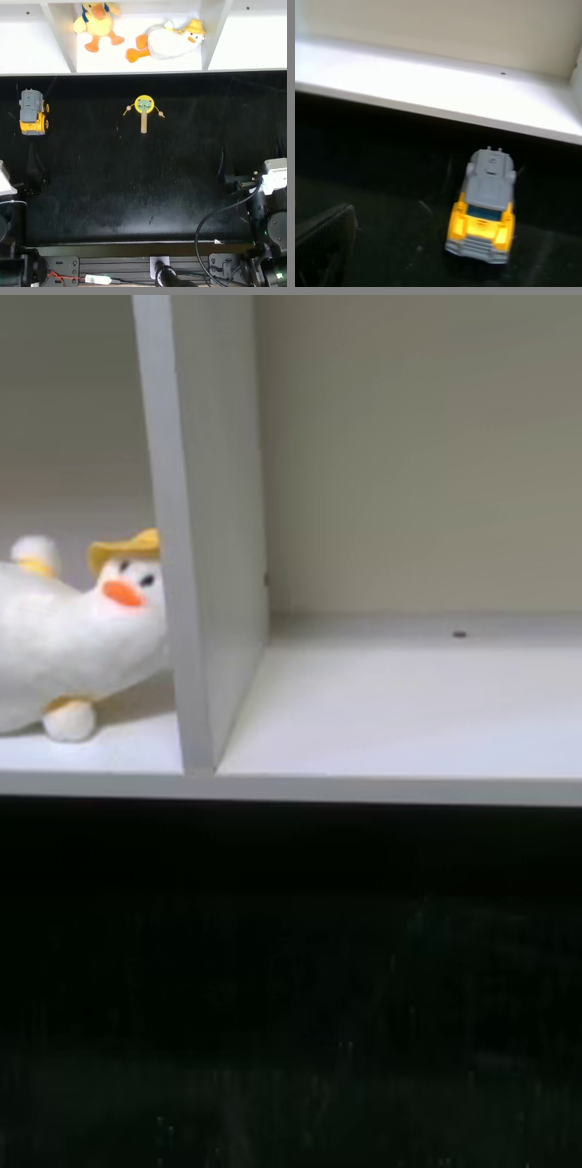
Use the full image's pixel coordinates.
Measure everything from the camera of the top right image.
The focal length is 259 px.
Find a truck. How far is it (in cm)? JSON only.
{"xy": [484, 209], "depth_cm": 22.8}
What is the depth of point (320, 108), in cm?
44.7
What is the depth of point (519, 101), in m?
0.344
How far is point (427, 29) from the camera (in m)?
0.442
